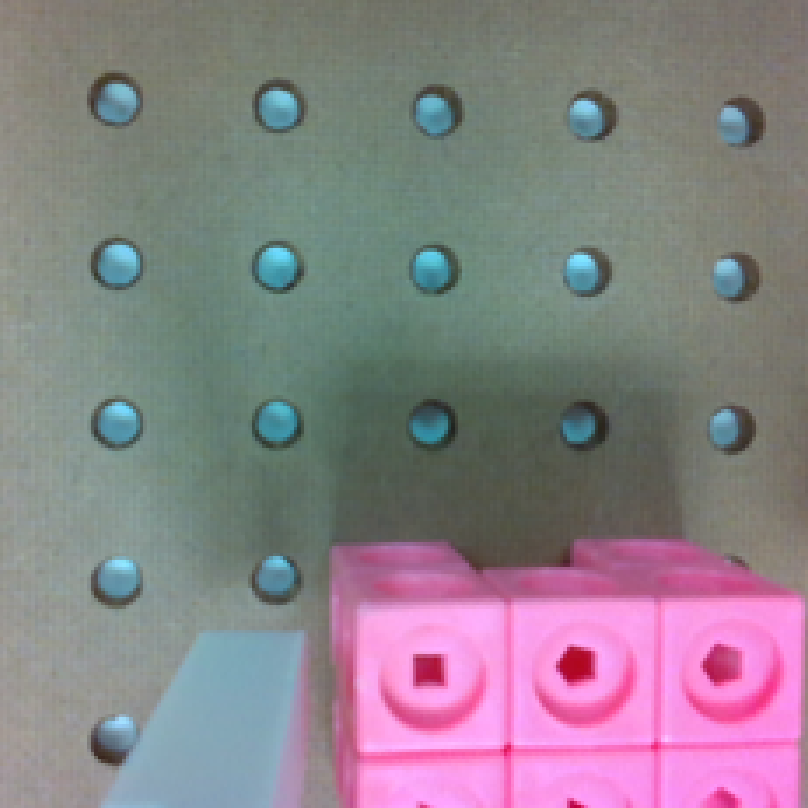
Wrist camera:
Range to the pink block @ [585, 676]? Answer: Somewhere near 143 millimetres.
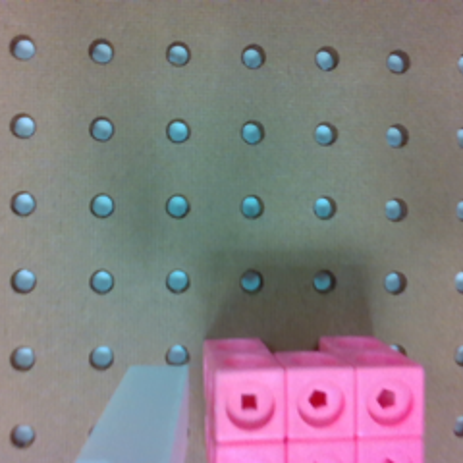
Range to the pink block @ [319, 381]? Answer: Somewhere near 165 millimetres.
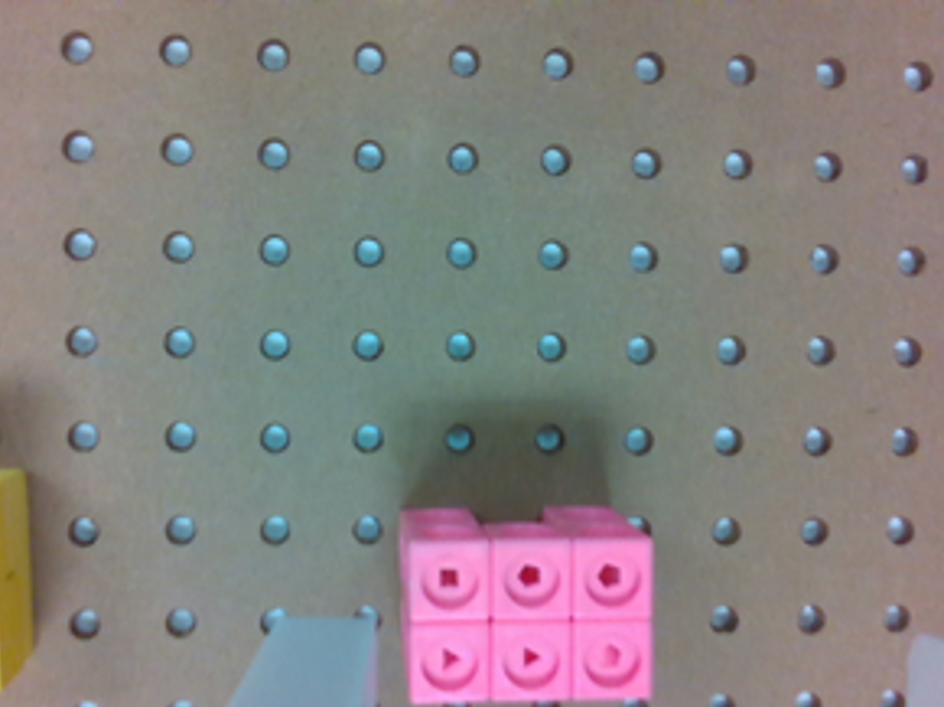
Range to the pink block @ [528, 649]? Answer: Somewhere near 242 millimetres.
